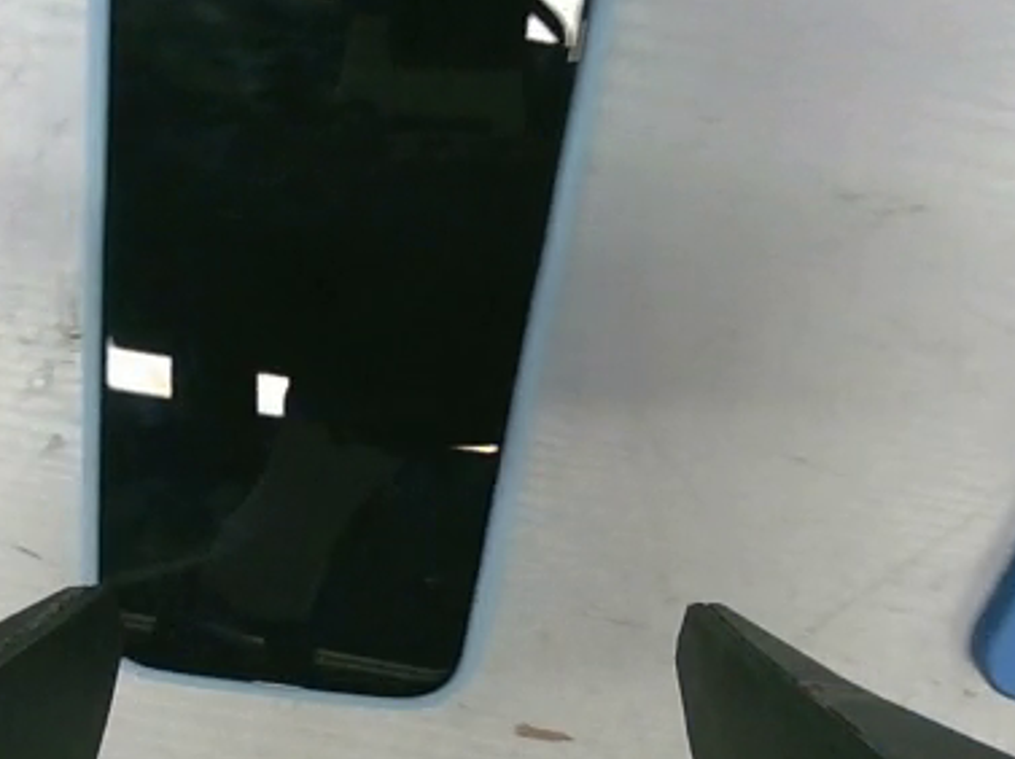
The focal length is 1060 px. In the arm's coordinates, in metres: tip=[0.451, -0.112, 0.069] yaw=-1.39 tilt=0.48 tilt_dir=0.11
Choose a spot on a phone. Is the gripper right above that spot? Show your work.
Phone: pixel (343, 39)
Going straight down, the gripper lands at: (397, 480)
Offset right in the picture ≈ -0.009 m
Offset up in the picture ≈ 0.075 m
Picture right, in the arm's axes = (cos(yaw), sin(yaw)) = (cos(-1.39), sin(-1.39)) = (0.180, -0.984)
Picture up, in the arm's axes = (-sin(yaw), cos(yaw)) = (0.984, 0.180)
Move = offset right · picture right + offset up · picture up = -0.009 · (0.180, -0.984) + 0.075 · (0.984, 0.180) = (0.072, 0.022) m
Goal = tip + move = (0.451, -0.112) + (0.072, 0.022) = (0.523, -0.090) m
Length of the move = √(0.072² + 0.022²) = 0.075 m
Lined up (within 0.02 m)? 0.075 ≥ 0.02, so no
